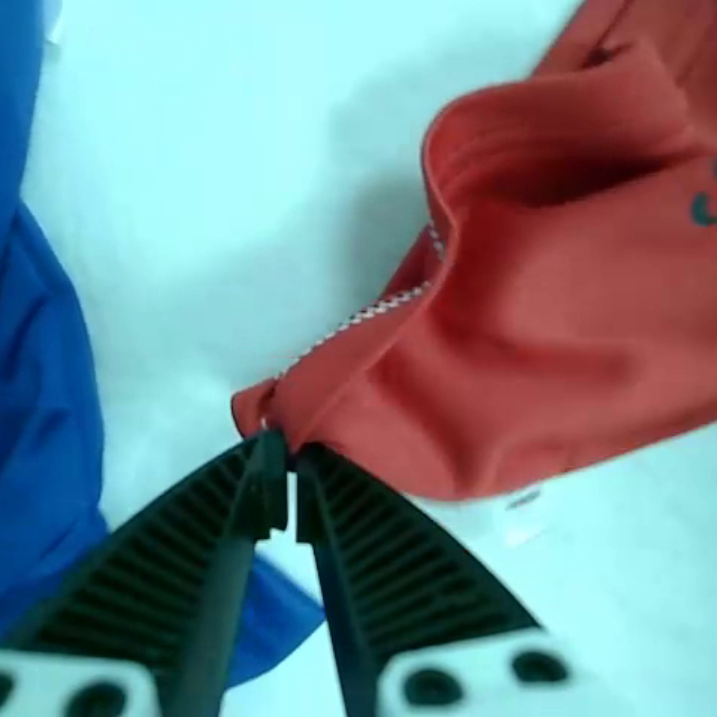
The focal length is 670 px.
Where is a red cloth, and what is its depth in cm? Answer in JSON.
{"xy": [610, 305], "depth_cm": 14.4}
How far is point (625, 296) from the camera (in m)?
0.144
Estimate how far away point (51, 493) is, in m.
0.147
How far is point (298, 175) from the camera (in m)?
0.147
